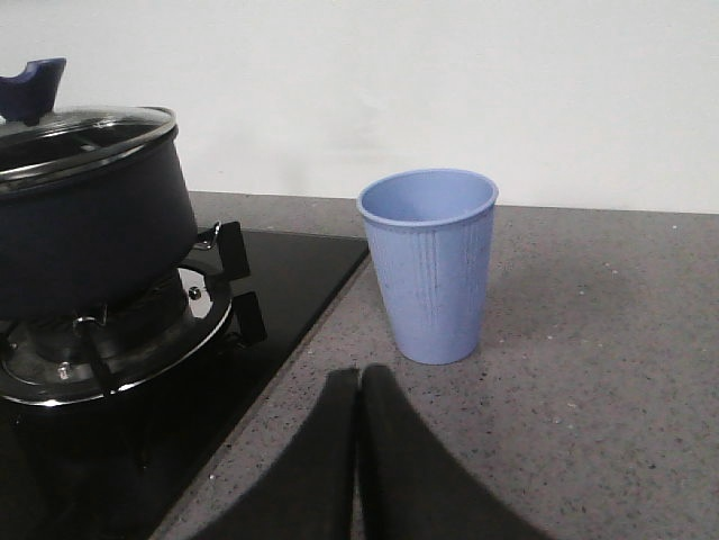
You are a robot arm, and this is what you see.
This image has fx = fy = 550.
Tell me the depth offset from point [546, 475] to point [97, 315].
=> 75mm.
Tell me the depth offset from point [613, 313] to point [230, 255].
=> 61mm.
Tell me the depth offset from point [462, 21] to point [97, 97].
=> 183mm.
Tell me the depth offset from the pale blue ribbed cup located at [428, 264] to point [494, 308].
=> 98mm.
distance point [462, 21] and point [97, 97]
=> 455mm.
Quick check: how far is point [613, 313] from the pale blue ribbed cup located at [428, 264]?
=> 159mm.
